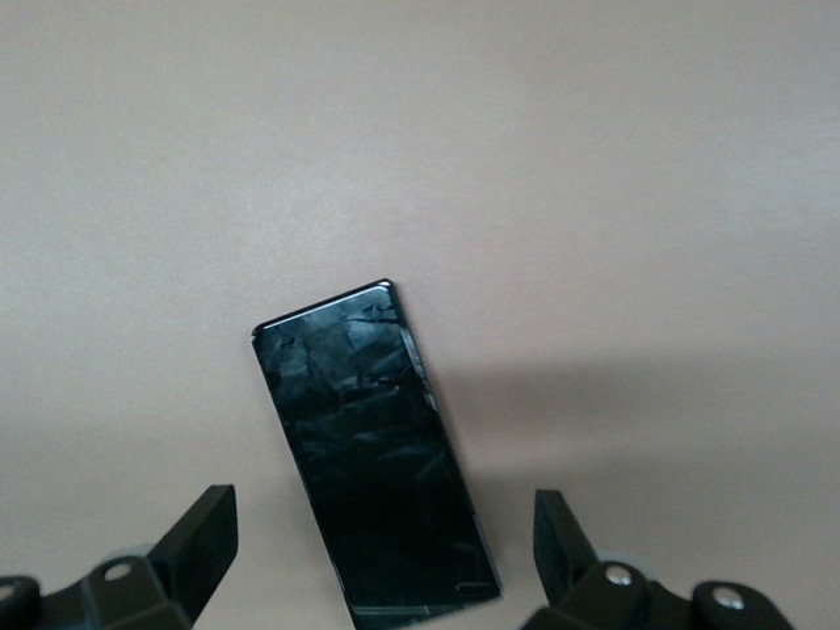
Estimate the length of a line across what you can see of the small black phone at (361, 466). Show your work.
True size: about 7.0 cm
Edge pixels: (306, 486), (446, 436)
Size in pixels = sqrt((446 - 306)^2 + (486 - 436)^2) = 149 px
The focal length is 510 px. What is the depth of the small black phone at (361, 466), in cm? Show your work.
Distance from the camera = focal length * true size / size in pixels = 510 * 7.0 / 149 = 24.0 cm
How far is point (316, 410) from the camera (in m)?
0.237
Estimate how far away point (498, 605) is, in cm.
24.7
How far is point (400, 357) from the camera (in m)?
0.235
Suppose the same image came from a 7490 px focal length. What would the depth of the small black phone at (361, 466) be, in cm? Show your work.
Distance from the camera = focal length * true size / size in pixels = 7490 * 7.0 / 149 = 351.9 cm
